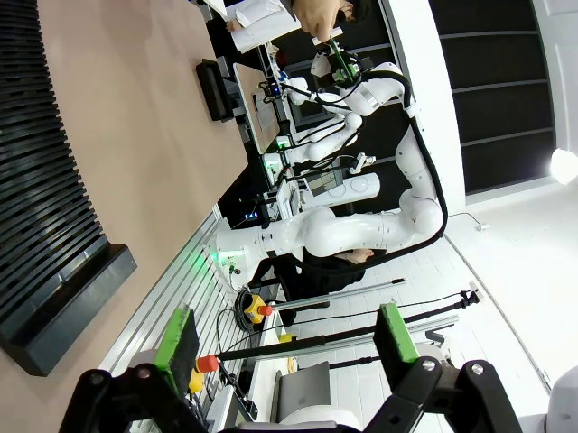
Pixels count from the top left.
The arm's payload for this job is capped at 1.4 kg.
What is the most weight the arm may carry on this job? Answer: The arm may carry at most 1.4 kg.
Please compare the spot at (x=259, y=387) and the spot at (x=440, y=399) and say which is nearer to the camera. Answer: the spot at (x=440, y=399)
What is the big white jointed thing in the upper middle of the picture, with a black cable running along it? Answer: It is a white robot arm.
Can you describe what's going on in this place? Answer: This looks like a robotics lab seen sideways, with white robot arms, cables and equipment against white walls and dark windows. A black gripper with green pads reaches in from the bottom edge, and part of a person's hand or arm shows at the top.
What's the distance to the point located at (x=46, y=180) from the camera position (cm)? No need to be exact. Don't use digits. Answer: twenty-five centimetres
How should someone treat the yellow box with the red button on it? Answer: Keep it within reach and don't bump the button.
